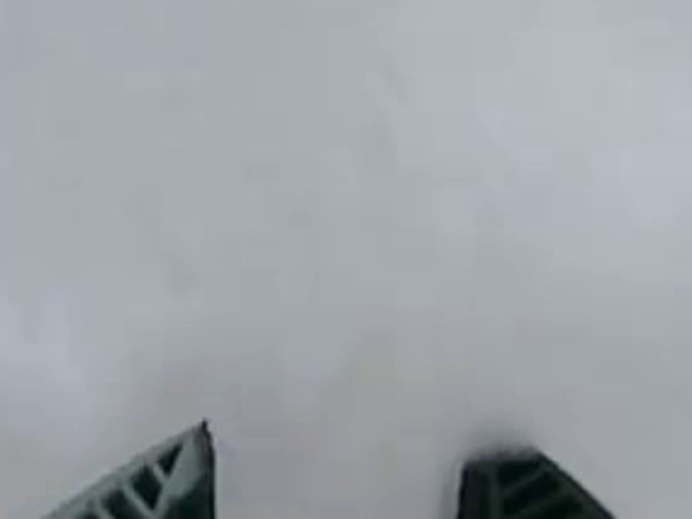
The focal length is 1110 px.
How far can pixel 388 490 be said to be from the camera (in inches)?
5.93

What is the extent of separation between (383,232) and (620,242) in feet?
0.103

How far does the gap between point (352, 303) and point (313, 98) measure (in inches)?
1.06

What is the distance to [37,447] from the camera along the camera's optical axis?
14.2cm

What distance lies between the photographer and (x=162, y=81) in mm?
134

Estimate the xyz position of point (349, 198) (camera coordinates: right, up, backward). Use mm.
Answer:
(0, 8, -141)

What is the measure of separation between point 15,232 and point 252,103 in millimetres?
34

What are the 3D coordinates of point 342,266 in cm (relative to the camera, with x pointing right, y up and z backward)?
(0.0, -0.1, -14.3)

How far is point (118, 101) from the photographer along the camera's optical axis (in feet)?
0.440

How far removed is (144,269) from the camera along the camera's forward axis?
139 millimetres

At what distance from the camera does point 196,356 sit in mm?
142

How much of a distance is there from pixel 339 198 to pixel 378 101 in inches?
0.52

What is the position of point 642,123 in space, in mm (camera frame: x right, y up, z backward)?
(38, 17, -145)

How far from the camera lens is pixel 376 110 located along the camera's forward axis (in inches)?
5.49

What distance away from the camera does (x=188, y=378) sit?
0.469 feet

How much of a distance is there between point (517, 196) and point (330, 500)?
0.047 meters

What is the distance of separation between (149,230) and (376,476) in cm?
4.5

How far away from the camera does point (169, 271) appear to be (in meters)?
0.140
